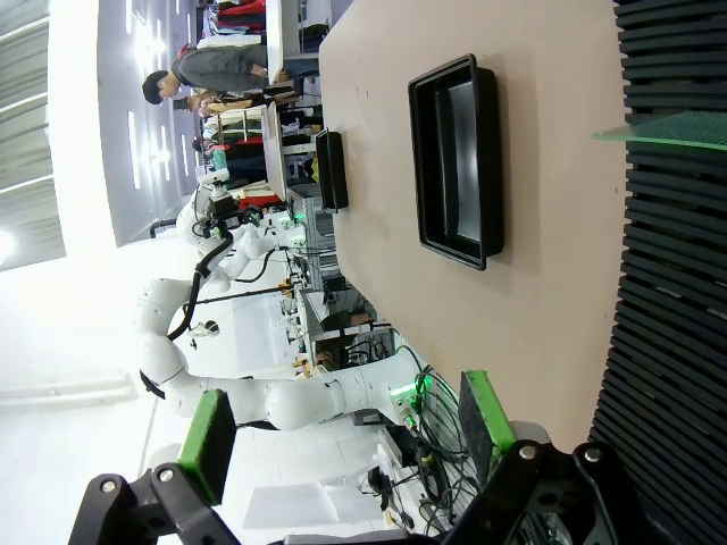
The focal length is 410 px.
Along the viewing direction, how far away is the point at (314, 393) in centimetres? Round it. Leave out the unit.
95

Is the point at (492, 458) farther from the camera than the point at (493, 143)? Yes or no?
No.

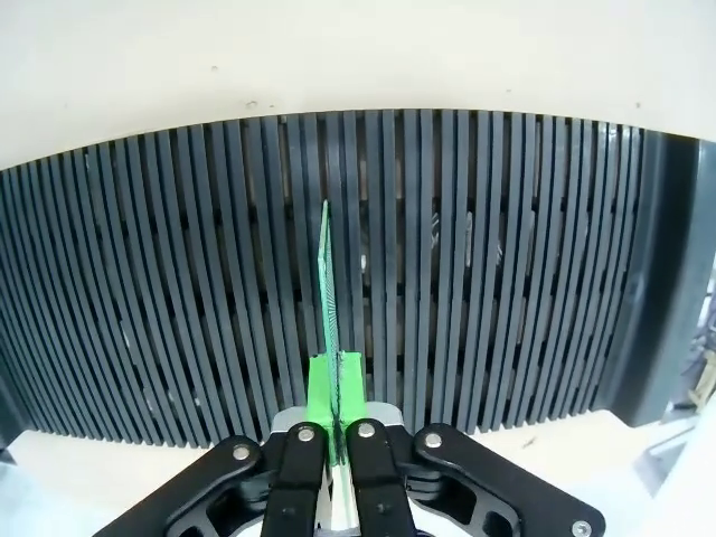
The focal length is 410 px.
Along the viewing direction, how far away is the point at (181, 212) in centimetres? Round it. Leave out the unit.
17

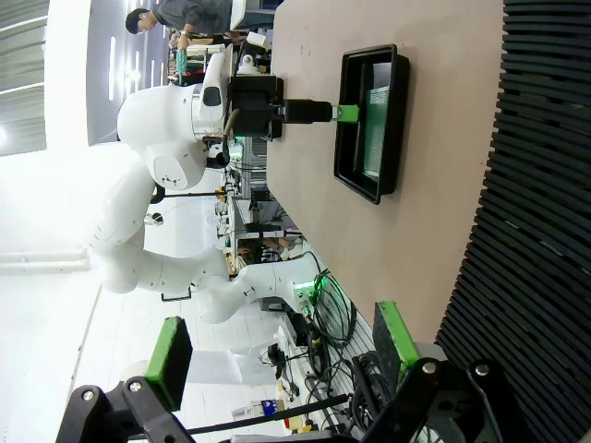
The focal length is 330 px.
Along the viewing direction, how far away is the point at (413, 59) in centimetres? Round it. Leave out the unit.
34

